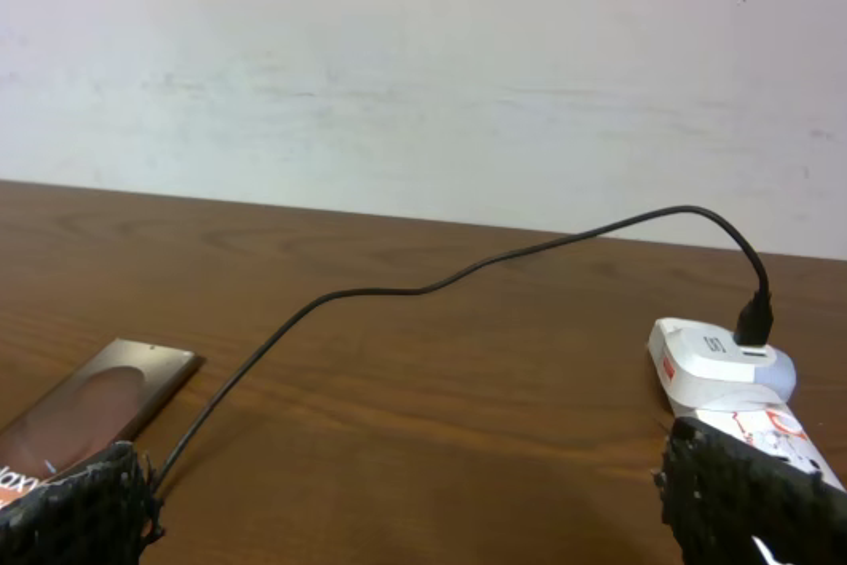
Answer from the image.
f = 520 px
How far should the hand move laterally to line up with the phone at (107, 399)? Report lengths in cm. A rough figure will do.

left 18 cm

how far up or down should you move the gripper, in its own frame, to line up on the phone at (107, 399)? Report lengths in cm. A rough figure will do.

down 13 cm

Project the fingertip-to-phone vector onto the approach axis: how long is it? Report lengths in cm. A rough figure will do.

20 cm

